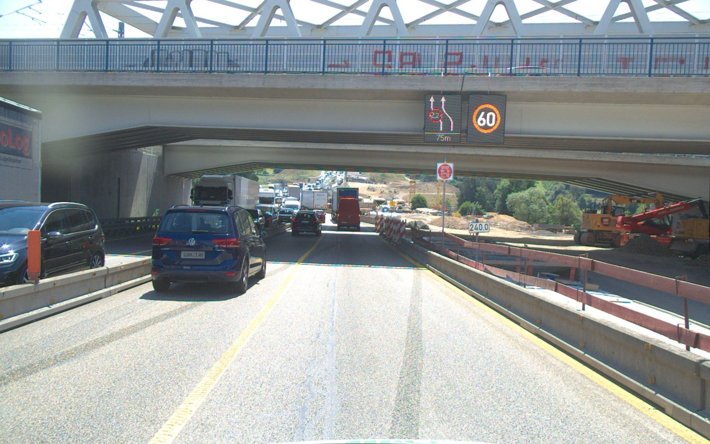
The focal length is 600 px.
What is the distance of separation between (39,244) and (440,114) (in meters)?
15.8

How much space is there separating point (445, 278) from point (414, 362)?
362 inches

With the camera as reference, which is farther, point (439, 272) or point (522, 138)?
point (522, 138)

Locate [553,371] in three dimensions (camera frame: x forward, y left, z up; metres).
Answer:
(6.19, -2.00, -1.51)

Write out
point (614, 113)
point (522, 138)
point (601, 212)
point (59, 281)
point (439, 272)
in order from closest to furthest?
point (59, 281) → point (439, 272) → point (614, 113) → point (522, 138) → point (601, 212)

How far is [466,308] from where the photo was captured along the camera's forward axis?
34.2ft

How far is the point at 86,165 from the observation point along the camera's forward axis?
40137 millimetres

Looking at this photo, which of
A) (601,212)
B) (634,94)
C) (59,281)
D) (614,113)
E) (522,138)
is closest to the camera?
(59,281)

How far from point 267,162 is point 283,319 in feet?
158

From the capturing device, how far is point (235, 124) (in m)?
25.1

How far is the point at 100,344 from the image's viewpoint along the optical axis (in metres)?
7.03

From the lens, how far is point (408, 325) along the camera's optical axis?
8636mm

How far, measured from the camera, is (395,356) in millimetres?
6695

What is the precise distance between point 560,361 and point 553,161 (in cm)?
4698

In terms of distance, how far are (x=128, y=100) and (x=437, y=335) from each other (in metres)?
22.2

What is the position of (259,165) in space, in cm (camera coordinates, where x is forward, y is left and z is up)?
(6044, 1023, 511)

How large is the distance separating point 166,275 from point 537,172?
149 feet

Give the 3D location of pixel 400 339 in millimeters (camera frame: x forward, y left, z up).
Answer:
(7706, -515, -1492)

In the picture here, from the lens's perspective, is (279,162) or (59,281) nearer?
(59,281)

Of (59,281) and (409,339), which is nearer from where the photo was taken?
(409,339)

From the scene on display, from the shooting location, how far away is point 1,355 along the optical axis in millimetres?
6322

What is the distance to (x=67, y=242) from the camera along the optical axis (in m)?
11.0

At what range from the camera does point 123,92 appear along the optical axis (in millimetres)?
25383
